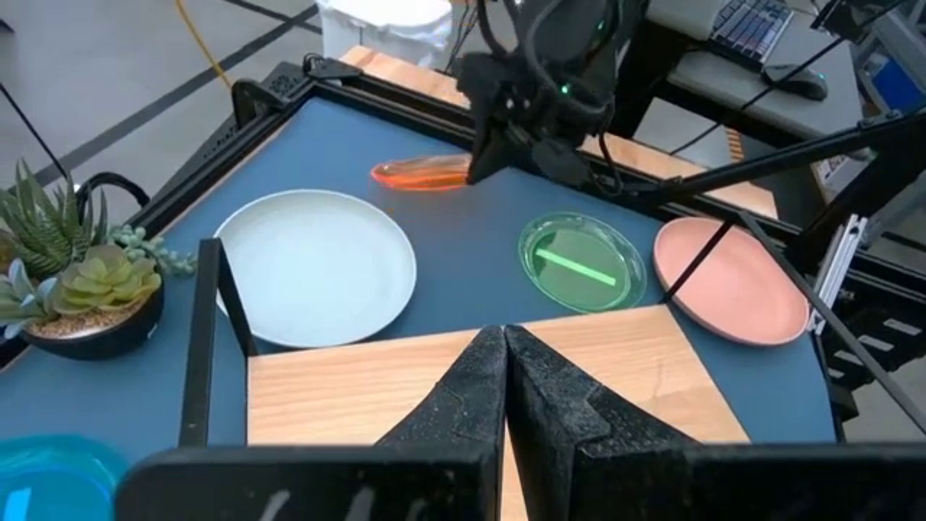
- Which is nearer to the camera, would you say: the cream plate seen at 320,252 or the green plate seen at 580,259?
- the cream plate
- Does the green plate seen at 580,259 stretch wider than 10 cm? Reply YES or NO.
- YES
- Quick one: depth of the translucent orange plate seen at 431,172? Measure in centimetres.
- 60.4 cm
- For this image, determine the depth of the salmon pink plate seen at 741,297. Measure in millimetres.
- 577 mm
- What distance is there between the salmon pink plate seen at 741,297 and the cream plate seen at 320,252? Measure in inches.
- 19.8 in
